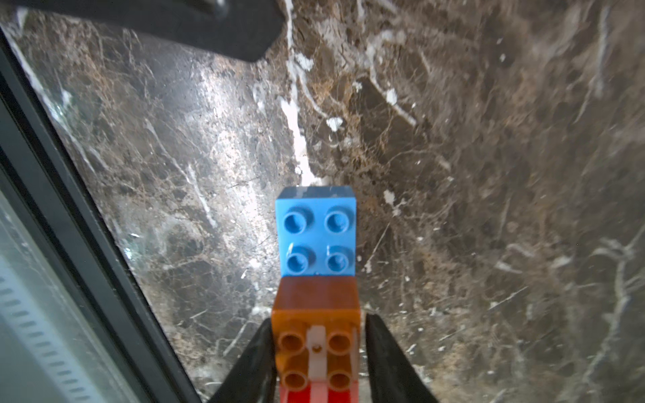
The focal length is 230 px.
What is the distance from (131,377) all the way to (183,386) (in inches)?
1.97

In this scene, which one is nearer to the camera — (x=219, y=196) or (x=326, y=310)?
(x=326, y=310)

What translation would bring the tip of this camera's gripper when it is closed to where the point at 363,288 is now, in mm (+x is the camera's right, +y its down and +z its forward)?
(34, 18, 94)

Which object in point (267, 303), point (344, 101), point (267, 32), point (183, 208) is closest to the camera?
point (267, 32)

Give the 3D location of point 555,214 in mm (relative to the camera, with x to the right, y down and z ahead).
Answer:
(175, 10, 168)

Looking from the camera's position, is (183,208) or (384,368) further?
(183,208)

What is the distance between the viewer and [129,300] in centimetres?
19.7

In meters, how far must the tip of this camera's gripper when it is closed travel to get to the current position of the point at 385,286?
0.11

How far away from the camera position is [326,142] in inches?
6.14

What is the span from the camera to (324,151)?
0.16 m

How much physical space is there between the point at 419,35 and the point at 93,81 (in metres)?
0.21

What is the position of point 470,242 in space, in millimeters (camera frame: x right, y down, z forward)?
(115, 30, 175)

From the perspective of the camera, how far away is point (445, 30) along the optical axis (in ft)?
0.45

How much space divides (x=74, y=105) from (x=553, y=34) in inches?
12.19

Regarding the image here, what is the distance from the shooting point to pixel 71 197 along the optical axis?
0.560ft

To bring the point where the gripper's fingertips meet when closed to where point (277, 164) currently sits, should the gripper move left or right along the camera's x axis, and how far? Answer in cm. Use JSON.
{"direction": "left", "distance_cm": 3.2}

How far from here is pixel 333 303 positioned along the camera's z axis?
82 millimetres

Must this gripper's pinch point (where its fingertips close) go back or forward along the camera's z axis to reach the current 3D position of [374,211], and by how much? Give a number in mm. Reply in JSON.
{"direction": "forward", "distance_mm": 74}

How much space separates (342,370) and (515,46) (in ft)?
0.63

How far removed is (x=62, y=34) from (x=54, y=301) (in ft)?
0.64

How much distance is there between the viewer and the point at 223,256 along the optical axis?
7.19 inches

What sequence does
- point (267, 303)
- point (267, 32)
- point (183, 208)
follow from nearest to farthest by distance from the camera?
point (267, 32) < point (183, 208) < point (267, 303)

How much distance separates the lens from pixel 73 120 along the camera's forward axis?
0.15 metres

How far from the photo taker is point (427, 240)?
0.17 meters

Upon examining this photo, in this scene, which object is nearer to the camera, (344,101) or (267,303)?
(344,101)

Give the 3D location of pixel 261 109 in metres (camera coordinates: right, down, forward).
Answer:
(-0.040, -0.056, 0.151)

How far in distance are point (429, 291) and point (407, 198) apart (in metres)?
0.08
